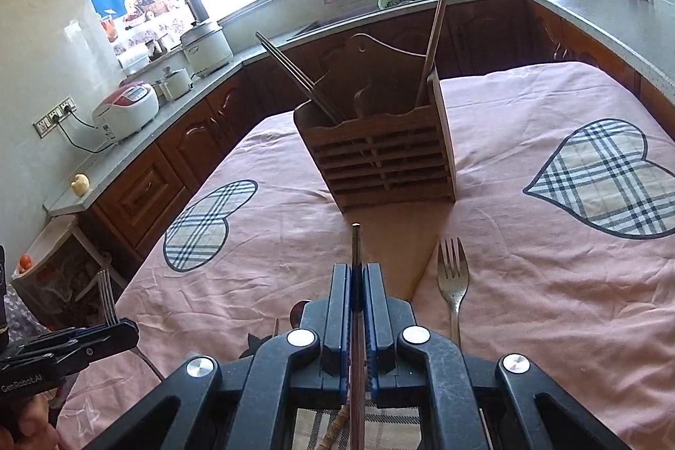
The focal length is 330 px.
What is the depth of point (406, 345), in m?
0.07
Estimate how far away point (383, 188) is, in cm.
35.6
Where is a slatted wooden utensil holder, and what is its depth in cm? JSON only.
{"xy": [391, 152], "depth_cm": 32.2}
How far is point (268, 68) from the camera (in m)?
1.53
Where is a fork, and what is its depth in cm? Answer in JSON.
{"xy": [453, 270], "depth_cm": 27.7}
